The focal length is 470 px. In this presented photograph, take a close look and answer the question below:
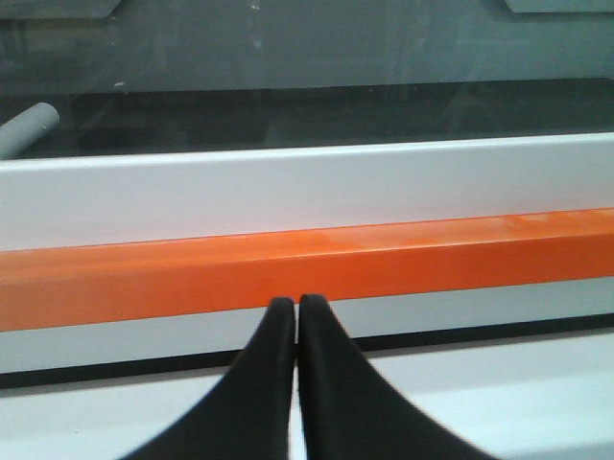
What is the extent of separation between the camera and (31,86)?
33.84 inches

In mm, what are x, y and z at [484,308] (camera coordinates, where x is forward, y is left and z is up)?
(257, -102, -54)

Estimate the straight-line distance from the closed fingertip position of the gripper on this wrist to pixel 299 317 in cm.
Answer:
2.0

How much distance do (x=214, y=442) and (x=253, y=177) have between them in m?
0.152

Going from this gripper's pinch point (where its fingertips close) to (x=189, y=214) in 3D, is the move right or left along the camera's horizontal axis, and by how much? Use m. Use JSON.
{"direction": "left", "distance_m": 0.048}

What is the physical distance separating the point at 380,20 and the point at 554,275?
2.489 feet

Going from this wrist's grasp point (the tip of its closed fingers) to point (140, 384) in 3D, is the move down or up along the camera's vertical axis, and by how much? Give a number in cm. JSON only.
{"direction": "down", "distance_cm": 5.7}

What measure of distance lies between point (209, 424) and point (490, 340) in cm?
24.7

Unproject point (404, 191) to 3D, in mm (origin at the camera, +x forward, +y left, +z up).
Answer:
(215, -50, 8)

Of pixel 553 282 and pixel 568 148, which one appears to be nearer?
pixel 568 148

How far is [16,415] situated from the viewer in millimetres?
221

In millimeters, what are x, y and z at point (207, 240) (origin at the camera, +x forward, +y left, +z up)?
(216, 40, -15)

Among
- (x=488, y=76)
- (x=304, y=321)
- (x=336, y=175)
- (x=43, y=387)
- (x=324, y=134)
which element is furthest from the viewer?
(x=488, y=76)

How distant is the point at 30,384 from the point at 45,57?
2.519 feet

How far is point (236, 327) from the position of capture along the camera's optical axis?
22.5 centimetres

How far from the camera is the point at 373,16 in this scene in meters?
0.883

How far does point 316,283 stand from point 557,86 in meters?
0.899

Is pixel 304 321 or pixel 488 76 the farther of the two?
pixel 488 76

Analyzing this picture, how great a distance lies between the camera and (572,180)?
233 millimetres

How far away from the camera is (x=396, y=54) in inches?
36.21

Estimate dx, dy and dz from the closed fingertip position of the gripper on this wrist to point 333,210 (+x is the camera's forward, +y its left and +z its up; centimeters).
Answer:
(9.7, -1.7, 2.9)

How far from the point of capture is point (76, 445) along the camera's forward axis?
20.7 cm

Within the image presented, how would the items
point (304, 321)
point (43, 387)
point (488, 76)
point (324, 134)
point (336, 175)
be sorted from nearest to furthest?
1. point (304, 321)
2. point (336, 175)
3. point (43, 387)
4. point (324, 134)
5. point (488, 76)

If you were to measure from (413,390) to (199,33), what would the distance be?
2.548 feet

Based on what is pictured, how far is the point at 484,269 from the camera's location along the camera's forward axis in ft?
0.758

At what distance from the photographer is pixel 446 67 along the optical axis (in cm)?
94.6

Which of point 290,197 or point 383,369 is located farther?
point 383,369
